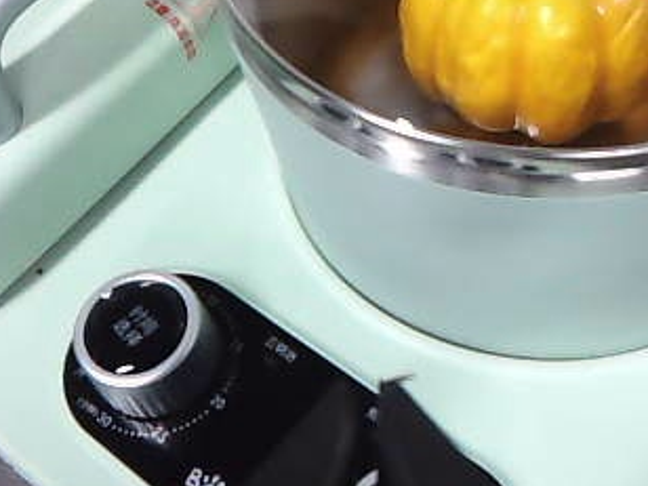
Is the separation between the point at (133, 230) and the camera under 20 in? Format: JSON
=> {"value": true}
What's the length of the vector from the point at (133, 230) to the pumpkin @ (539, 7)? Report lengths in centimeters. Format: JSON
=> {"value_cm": 13.2}
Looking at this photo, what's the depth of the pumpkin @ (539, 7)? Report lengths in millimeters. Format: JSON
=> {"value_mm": 239}
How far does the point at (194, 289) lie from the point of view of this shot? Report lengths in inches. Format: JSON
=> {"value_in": 10.5}
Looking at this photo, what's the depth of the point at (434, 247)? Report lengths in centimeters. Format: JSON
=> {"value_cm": 20.7}
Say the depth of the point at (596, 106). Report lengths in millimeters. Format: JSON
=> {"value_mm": 254}
